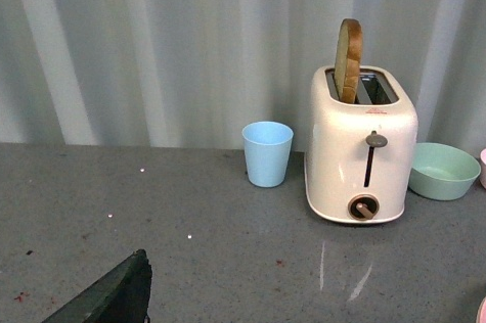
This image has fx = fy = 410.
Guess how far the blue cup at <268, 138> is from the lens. 65.1 cm from the camera.
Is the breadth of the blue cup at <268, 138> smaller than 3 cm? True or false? false
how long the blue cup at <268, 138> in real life Estimated 10.2 cm.
